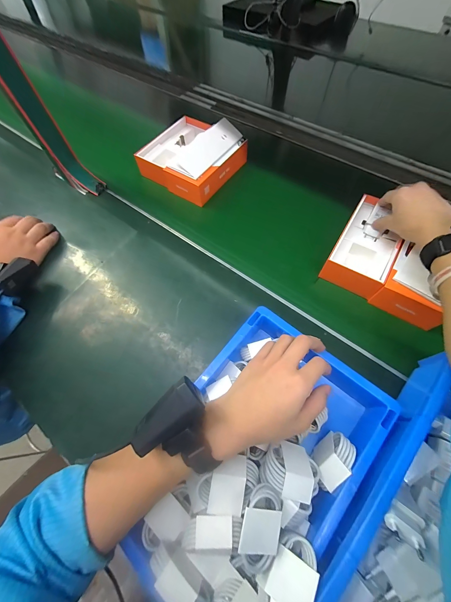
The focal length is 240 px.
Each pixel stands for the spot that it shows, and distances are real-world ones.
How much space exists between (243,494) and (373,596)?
0.442ft

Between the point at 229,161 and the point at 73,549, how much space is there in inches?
25.13

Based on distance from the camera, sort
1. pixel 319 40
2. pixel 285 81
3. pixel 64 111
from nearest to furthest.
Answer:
pixel 64 111 < pixel 319 40 < pixel 285 81

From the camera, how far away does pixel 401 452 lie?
0.790 ft

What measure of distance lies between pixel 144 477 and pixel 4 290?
0.382 meters

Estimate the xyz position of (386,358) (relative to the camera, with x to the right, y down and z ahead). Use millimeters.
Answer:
(293, 105, 436)

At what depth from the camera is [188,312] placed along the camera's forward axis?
1.380 ft

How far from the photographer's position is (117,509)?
224 millimetres

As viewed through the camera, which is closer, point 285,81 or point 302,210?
point 302,210

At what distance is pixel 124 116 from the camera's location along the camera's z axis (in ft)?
2.429

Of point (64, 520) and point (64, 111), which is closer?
point (64, 520)

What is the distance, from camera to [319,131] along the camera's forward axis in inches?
25.52

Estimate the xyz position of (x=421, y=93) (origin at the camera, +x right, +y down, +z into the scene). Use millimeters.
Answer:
(674, -712, 829)

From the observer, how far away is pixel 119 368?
38.8cm

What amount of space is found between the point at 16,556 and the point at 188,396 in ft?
0.638

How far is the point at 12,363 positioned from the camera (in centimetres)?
40.8

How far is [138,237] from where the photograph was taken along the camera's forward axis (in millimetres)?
498

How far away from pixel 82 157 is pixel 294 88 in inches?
37.70

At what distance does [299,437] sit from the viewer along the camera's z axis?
30.7 cm

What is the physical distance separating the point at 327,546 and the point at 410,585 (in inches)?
2.78

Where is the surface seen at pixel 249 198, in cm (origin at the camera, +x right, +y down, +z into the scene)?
(5.5, -23.7, 55.9)

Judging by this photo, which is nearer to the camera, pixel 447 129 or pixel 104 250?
pixel 104 250

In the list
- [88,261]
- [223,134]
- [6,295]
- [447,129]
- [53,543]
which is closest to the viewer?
[53,543]
